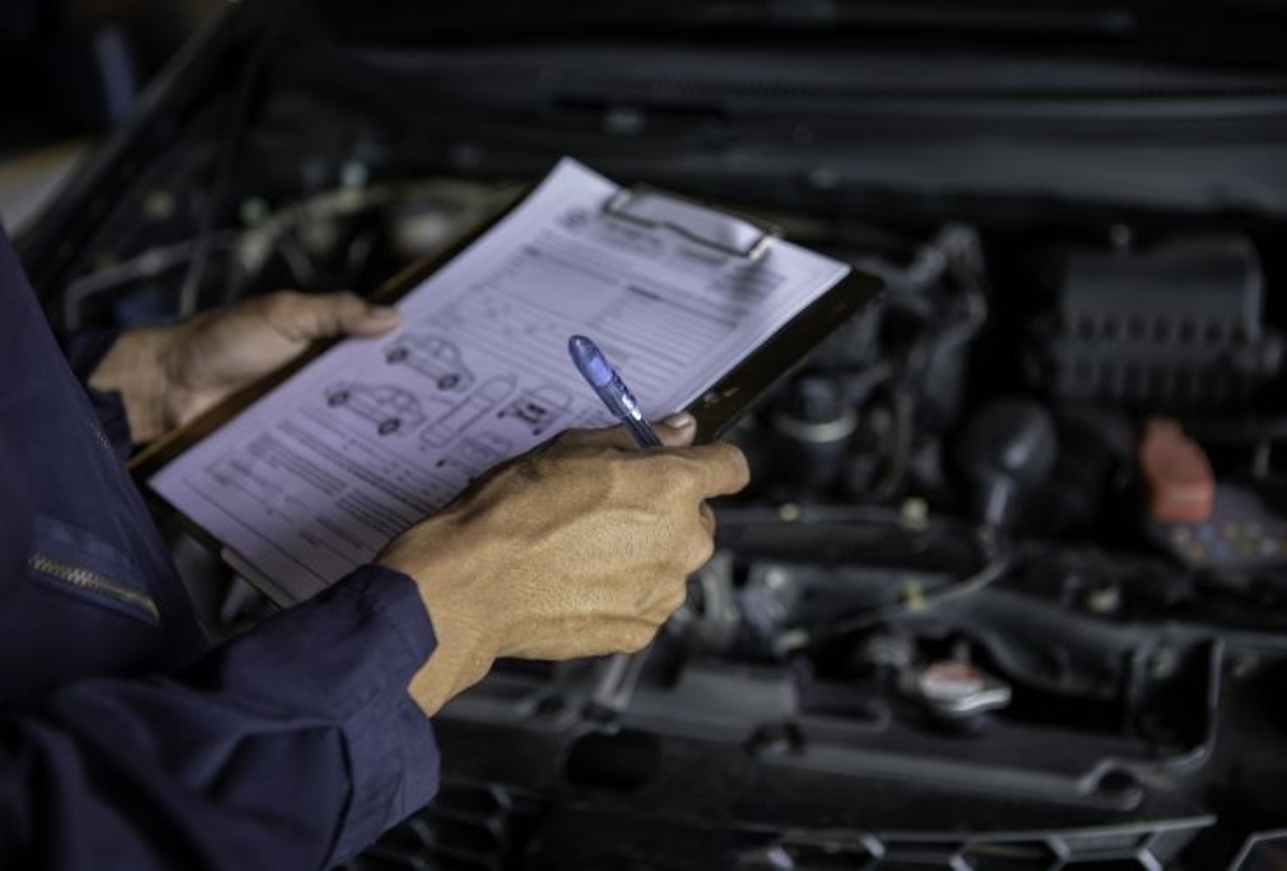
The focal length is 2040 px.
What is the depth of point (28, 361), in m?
0.662
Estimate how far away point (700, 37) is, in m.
1.114
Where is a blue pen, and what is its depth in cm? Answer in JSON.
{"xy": [612, 389], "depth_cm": 73.5}
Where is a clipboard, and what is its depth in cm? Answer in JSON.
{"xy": [636, 216], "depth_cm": 88.3}
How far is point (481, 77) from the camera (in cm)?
113.4
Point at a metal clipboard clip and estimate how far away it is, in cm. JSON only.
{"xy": [690, 222], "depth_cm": 87.0}
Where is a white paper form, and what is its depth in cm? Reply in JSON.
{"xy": [479, 378], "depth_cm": 81.8}
